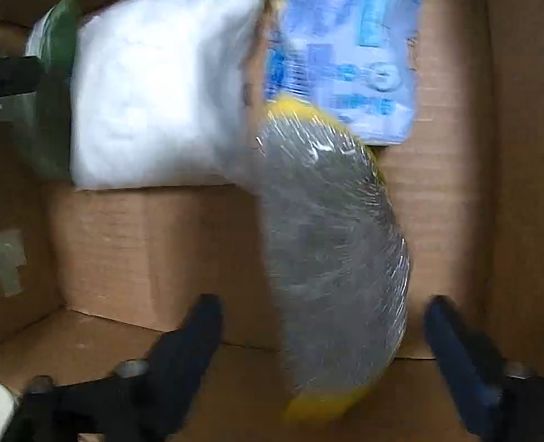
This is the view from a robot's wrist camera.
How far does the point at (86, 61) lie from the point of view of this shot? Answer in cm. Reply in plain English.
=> The camera sees the point at (86, 61) at a depth of 14cm.
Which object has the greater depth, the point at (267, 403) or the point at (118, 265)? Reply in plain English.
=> Of the point at (267, 403) and the point at (118, 265), the camera is farther from the point at (118, 265).
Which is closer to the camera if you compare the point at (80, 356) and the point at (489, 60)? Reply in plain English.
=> Looking at the point at (80, 356) and the point at (489, 60), the camera sits closer to the point at (489, 60).
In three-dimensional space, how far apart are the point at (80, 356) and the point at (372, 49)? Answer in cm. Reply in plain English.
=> The point at (80, 356) and the point at (372, 49) sit about 24cm from each other.
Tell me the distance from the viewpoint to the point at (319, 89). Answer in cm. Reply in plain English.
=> The image puts the point at (319, 89) at a depth of 13cm.
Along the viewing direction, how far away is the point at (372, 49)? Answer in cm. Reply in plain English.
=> The point at (372, 49) is at a depth of 11cm.
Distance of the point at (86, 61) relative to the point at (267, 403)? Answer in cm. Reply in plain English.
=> The segment joining the point at (267, 403) and the point at (86, 61) has a length of 19cm.
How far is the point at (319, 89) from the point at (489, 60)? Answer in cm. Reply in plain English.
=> The 3D distance between the point at (319, 89) and the point at (489, 60) comes to 9cm.
